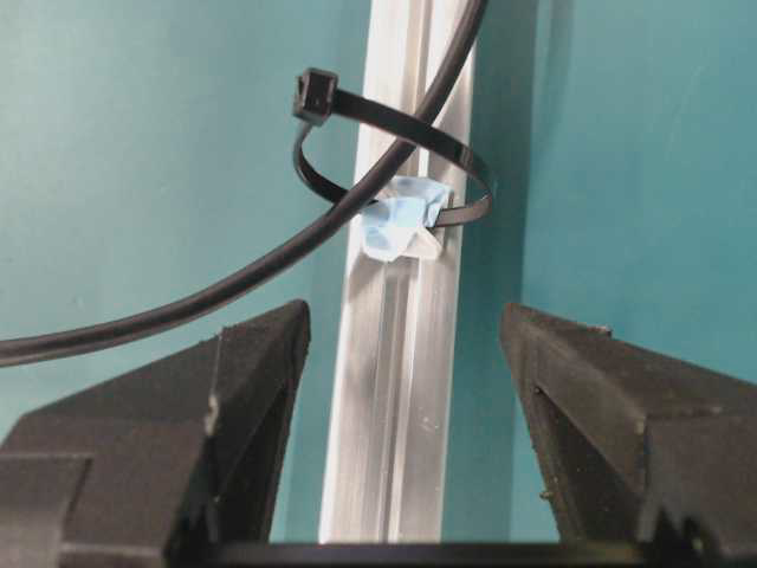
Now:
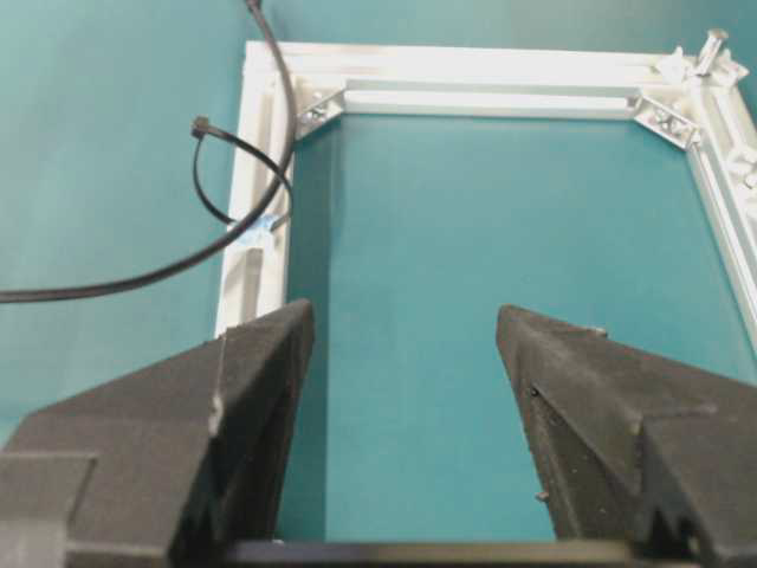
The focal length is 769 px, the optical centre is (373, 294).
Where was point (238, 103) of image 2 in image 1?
out of view
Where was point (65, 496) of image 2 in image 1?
on the gripper
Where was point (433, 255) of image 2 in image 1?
[718, 240]
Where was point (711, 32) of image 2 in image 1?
out of view
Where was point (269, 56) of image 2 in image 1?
out of view
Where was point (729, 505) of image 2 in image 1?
on the gripper
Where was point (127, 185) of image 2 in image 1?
[164, 53]
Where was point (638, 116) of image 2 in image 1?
out of view
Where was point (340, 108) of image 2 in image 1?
out of view
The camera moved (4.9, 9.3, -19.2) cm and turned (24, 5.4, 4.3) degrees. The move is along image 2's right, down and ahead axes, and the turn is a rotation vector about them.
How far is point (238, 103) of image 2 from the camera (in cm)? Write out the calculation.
In image 1: out of view, so can't triangulate
Estimated depth ≈ 46.8 cm
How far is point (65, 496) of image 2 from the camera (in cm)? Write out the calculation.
In image 1: it moves with the camera, so can't triangulate
Estimated depth ≈ 7.7 cm
